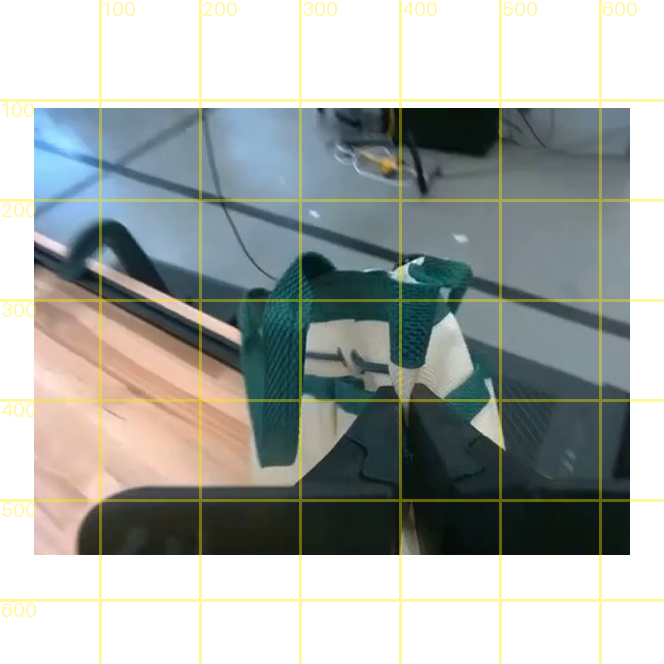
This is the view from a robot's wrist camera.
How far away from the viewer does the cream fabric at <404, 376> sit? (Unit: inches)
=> 4.2
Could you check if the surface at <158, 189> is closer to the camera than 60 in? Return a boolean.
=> false
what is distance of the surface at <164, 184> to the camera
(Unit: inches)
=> 94.4
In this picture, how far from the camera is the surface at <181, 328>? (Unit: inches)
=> 16.8
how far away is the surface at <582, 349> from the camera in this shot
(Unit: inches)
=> 51.2
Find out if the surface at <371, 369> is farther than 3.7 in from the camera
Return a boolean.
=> true
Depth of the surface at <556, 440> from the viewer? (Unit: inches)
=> 18.3
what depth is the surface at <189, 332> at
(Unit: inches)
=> 16.7
